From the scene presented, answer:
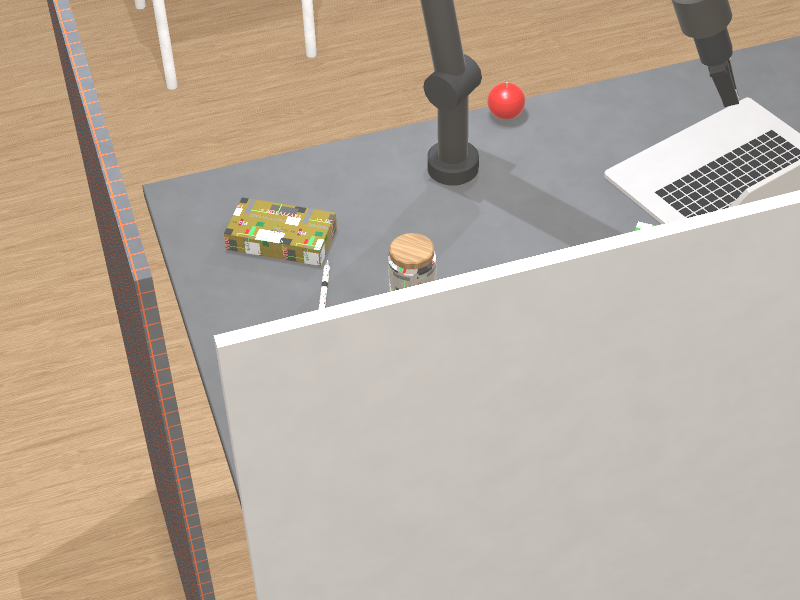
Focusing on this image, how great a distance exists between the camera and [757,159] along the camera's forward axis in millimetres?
2642

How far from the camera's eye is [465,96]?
2518 millimetres

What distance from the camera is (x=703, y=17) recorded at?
2081 mm

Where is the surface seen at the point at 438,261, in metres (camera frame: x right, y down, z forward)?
(0.061, -0.061, 2.512)

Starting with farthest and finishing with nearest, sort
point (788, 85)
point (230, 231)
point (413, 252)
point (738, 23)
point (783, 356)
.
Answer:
point (738, 23)
point (788, 85)
point (230, 231)
point (413, 252)
point (783, 356)

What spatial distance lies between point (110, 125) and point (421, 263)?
1.905 metres

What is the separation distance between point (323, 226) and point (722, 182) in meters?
0.660

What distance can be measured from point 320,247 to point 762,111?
0.822 meters

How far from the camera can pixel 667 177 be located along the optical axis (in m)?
2.618

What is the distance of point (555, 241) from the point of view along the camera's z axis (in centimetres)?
253.7

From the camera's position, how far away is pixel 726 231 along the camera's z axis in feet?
6.410

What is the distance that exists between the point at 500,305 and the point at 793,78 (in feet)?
3.717

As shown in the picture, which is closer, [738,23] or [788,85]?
[788,85]

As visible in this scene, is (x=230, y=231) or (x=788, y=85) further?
(x=788, y=85)

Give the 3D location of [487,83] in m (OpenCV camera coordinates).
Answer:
(0.227, -0.562, 4.119)

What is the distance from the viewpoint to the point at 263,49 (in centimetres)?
424.6

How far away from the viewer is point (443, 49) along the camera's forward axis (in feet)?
8.082
